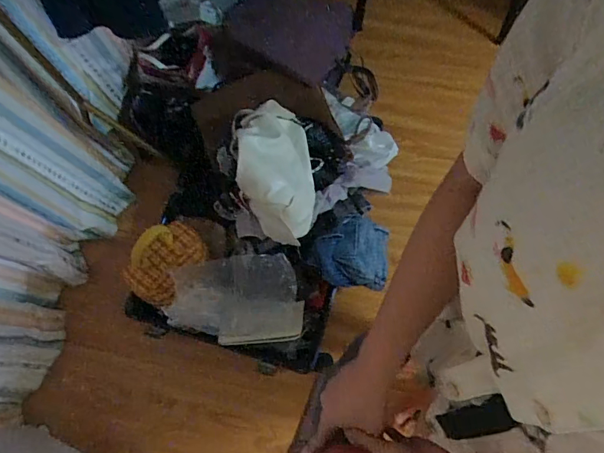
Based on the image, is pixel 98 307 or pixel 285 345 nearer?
pixel 285 345

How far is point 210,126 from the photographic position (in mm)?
1373

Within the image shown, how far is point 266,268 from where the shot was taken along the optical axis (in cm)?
117.4

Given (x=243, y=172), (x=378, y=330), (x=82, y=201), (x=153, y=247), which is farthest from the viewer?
(x=82, y=201)

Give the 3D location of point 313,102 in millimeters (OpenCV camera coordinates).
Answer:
(36, -387, 1370)

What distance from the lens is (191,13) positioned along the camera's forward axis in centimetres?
128.1

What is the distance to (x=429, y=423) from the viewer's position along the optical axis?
69.6 centimetres

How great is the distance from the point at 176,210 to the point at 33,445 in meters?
0.717

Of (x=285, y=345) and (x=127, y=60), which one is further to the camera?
(x=127, y=60)

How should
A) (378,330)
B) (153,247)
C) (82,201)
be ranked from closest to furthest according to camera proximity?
1. (378,330)
2. (153,247)
3. (82,201)

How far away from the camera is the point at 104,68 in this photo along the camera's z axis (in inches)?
54.81

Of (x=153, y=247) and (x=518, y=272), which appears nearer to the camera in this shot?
(x=518, y=272)

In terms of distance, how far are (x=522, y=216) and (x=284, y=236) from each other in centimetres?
89.2

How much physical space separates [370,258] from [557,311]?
0.976 m

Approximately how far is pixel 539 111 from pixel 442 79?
121.6cm

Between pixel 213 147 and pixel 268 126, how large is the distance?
0.325 meters

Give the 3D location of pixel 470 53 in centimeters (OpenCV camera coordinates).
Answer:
(50.9, -52.0, 131.9)

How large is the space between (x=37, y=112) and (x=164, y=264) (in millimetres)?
484

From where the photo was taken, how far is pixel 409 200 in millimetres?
1350

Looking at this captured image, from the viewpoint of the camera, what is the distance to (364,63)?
1.390 meters

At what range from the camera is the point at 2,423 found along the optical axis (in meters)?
1.167

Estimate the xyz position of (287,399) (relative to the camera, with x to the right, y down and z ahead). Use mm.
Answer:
(-42, 504, 1275)

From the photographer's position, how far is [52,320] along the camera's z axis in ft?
4.193
